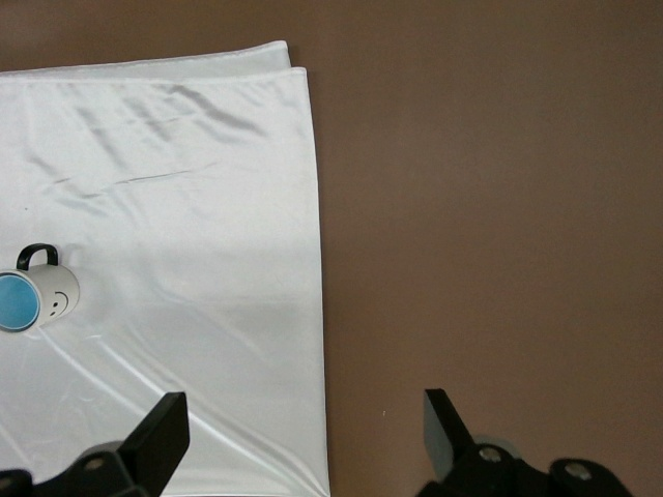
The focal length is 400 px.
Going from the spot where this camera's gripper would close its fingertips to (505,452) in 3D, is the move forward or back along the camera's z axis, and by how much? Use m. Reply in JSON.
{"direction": "back", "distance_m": 0.061}

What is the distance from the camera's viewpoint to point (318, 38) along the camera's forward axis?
0.568 metres

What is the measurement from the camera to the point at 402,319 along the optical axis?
2.014 feet

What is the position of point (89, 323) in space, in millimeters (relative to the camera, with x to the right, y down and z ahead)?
(-396, 119, 645)

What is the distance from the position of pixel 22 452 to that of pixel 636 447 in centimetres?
100.7

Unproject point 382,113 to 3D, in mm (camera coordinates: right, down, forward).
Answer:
(71, -197, 577)

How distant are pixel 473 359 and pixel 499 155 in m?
0.308

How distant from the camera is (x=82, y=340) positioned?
0.649 m

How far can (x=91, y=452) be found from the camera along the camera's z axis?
10.7 cm

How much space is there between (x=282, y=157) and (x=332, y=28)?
0.195 metres

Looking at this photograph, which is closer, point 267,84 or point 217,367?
point 267,84

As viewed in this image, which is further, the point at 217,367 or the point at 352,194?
the point at 217,367

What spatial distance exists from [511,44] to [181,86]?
47.4cm

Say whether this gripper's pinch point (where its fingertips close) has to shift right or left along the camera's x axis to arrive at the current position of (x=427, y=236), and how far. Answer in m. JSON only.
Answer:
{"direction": "right", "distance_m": 0.149}

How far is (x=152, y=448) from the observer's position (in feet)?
0.393

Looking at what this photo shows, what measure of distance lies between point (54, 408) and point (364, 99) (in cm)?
71.2

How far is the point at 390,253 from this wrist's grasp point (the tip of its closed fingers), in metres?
0.452

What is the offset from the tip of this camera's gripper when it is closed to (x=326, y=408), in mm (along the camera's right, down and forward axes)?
(0, 194, 477)

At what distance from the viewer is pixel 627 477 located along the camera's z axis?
0.624 metres

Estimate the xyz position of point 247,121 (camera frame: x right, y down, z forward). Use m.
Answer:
(-0.127, -0.189, 0.588)

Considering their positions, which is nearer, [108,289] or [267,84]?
[267,84]

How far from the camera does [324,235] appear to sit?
0.605 m

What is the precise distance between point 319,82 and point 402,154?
0.159 m

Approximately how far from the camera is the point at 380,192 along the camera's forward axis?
0.592m

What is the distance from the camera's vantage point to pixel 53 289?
59.7cm
